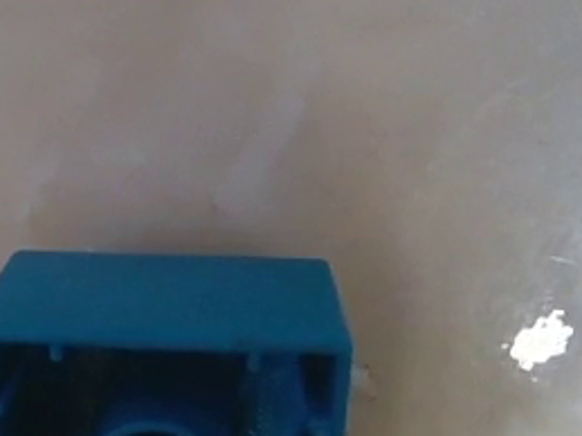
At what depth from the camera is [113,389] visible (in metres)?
0.076

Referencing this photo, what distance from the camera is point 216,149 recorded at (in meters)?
0.092

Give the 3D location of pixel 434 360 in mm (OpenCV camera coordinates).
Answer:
(15, 16, 100)

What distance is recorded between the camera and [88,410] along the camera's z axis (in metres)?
0.086

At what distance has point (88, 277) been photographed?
0.268ft

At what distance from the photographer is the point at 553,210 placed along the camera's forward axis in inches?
3.74

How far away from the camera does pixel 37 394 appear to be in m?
0.080

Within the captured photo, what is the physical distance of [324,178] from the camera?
0.307 feet

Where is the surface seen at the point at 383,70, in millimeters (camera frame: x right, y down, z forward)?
(9, -15, 90)

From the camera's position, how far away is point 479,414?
0.335ft

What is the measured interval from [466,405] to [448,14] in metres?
0.043

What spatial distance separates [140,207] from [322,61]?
0.024 metres

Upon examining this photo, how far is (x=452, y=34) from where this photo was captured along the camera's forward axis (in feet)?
0.293

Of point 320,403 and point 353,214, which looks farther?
point 353,214

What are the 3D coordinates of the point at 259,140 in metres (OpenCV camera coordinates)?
(-0.003, -0.008, 0.092)

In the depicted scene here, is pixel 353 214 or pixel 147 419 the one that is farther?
pixel 353 214

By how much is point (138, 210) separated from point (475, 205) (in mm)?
35

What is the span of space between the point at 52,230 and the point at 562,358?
2.23 inches

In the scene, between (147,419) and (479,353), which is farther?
(479,353)

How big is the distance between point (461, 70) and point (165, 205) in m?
0.033

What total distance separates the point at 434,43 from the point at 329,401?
1.48 inches
